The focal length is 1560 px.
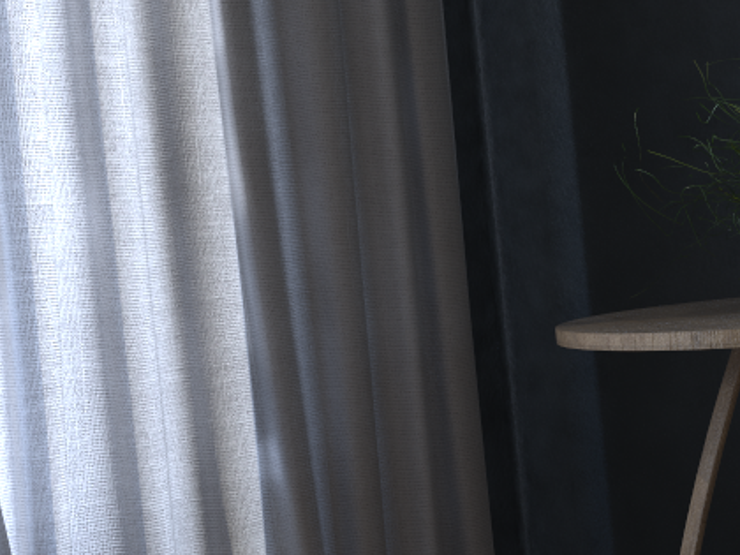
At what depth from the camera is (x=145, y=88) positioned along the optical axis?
203 cm

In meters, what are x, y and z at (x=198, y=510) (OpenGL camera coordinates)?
(-0.23, -0.30, -2.05)

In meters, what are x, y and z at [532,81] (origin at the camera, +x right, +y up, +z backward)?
(0.27, 0.33, -2.63)

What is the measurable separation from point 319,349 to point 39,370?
0.48m

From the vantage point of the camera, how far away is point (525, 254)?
105 inches

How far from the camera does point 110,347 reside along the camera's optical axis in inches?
76.5

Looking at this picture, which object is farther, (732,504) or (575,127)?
(575,127)

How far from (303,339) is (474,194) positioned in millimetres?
616

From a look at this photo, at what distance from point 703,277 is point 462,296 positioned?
15.1 inches

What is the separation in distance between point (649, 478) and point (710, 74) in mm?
654

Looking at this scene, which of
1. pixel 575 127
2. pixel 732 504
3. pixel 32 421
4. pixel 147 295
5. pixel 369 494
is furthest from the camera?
pixel 575 127

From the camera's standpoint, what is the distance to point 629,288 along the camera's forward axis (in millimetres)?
2524

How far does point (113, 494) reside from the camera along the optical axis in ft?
6.42

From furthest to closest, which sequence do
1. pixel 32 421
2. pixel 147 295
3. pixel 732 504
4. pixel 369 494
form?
1. pixel 732 504
2. pixel 369 494
3. pixel 147 295
4. pixel 32 421

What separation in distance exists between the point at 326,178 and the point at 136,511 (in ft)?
1.78

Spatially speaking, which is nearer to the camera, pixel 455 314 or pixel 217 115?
pixel 217 115

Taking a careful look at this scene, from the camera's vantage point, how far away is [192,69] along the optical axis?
2026 mm

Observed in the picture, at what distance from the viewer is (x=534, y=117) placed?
2.64 m

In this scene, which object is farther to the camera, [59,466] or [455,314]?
[455,314]

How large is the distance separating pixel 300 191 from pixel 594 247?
0.60 metres

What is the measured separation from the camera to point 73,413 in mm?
1935

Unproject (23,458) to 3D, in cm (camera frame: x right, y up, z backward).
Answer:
(-41, -21, -185)

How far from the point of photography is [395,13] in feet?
7.70
